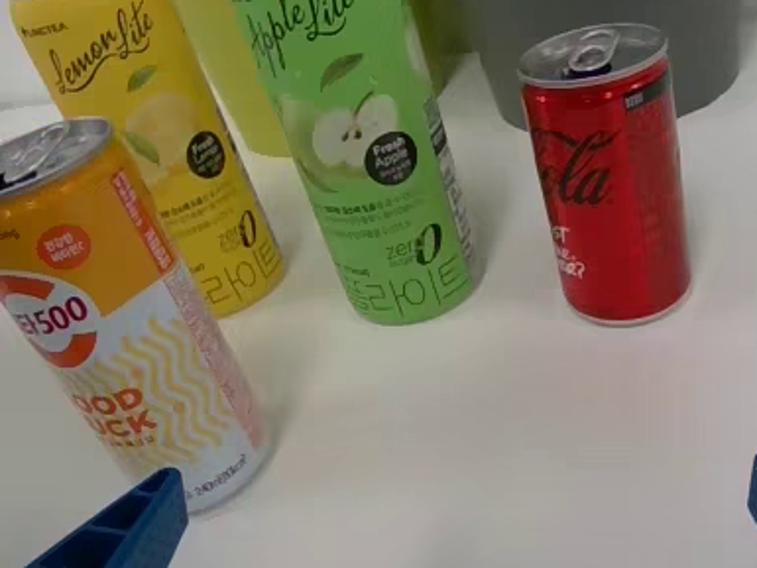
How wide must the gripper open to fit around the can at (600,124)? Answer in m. 0.050 metres
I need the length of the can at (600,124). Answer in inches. 4.4 inches
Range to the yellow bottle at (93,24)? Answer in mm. 301 millimetres
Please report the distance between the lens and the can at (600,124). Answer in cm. 25.3 centimetres
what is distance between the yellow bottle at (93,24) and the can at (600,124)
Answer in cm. 20.3 centimetres
